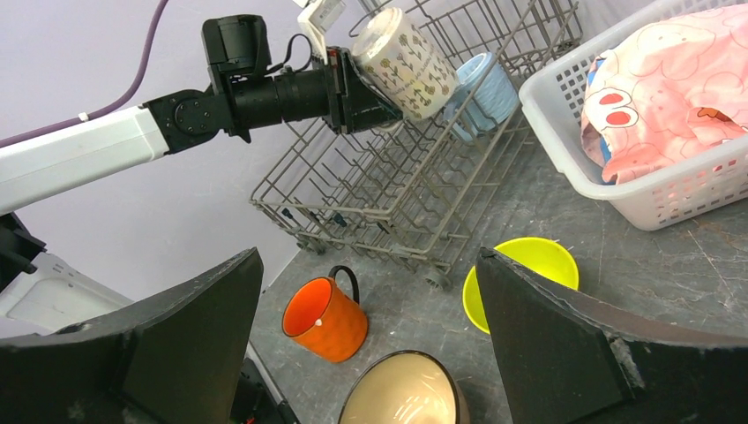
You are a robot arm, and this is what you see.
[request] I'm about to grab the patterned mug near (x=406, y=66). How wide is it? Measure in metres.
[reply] about 0.083 m
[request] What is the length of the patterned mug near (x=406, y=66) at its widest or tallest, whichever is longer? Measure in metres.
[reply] about 0.136 m
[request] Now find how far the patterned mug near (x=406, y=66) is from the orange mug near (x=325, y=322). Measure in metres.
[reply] about 0.323 m
